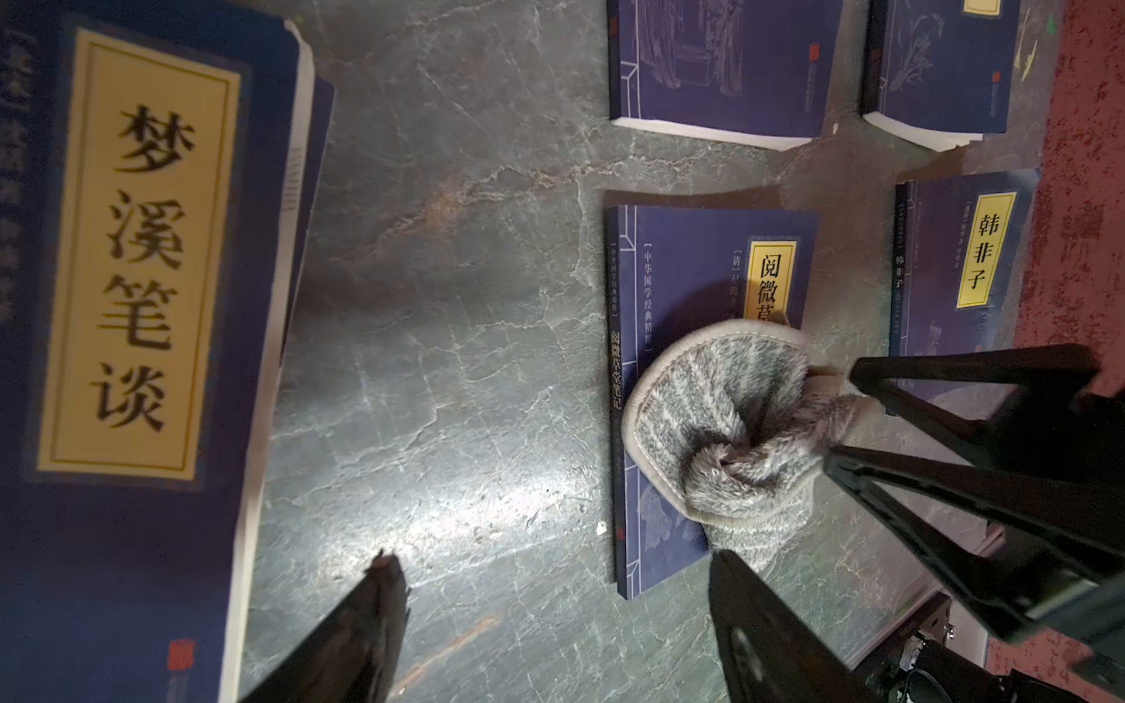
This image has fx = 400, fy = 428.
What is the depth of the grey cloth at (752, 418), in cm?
19.8
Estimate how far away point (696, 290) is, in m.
0.208
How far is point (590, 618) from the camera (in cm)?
20.9
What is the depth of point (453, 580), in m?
0.169
